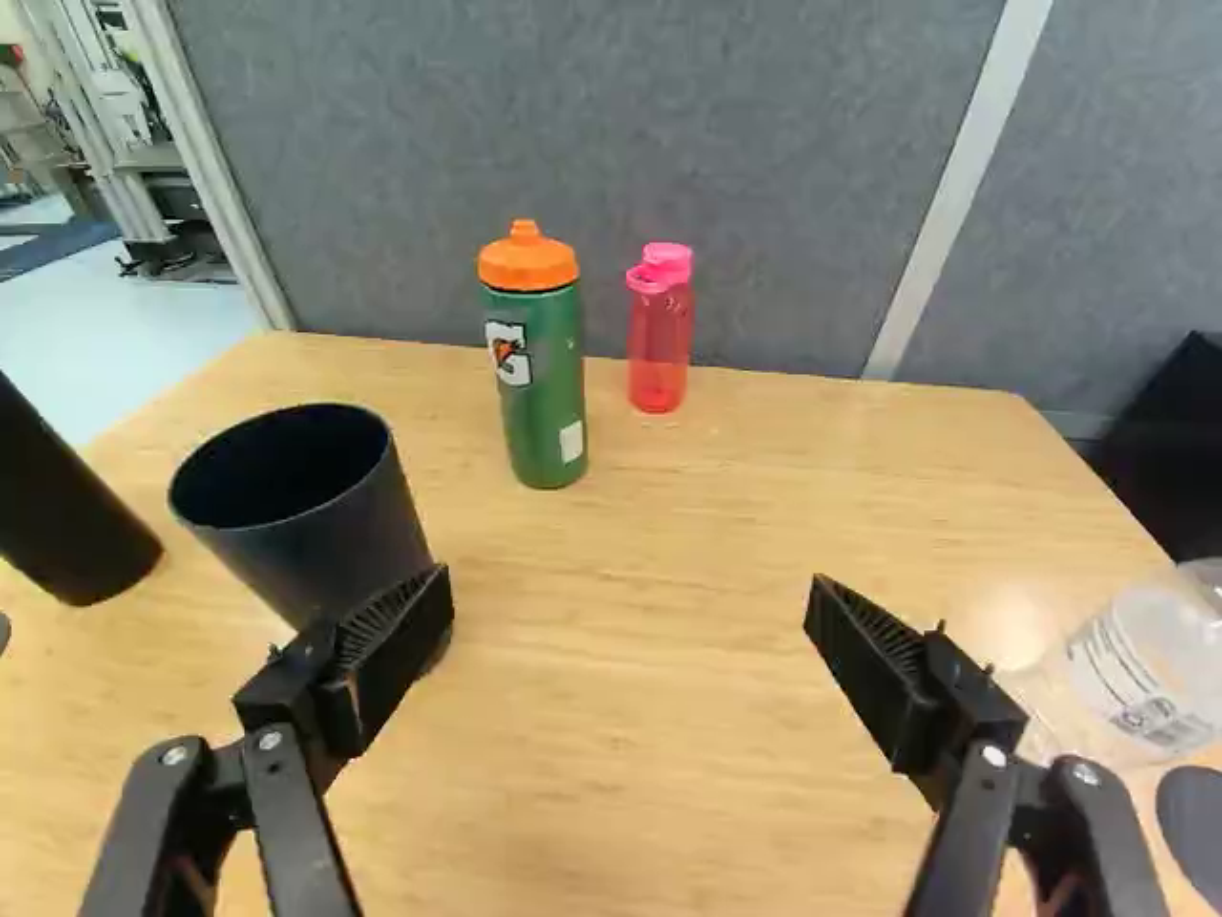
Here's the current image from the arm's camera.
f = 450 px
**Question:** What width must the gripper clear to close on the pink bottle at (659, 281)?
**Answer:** 6.6 cm

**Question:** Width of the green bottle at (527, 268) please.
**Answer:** 6.9 cm

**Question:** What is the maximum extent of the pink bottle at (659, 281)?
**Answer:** 17.6 cm

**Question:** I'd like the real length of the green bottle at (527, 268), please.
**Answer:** 22.2 cm

